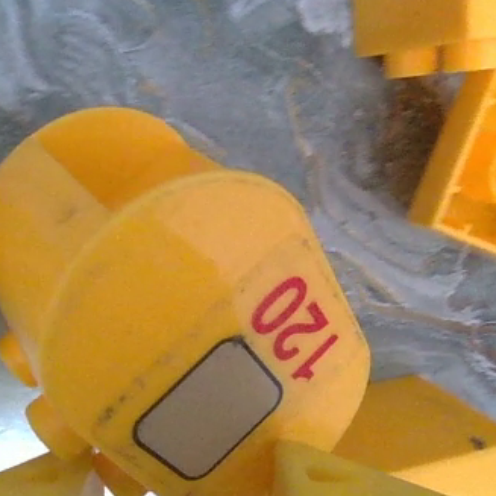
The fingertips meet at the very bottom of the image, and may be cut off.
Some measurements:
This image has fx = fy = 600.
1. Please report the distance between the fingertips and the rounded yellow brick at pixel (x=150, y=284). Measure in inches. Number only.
1.5
